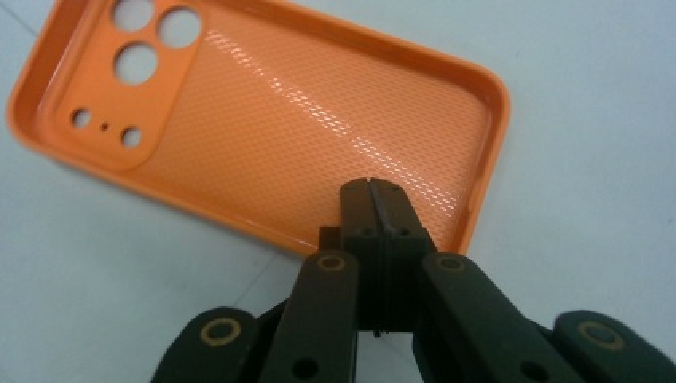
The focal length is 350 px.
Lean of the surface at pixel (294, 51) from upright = 90 deg
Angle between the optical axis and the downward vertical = 7 deg
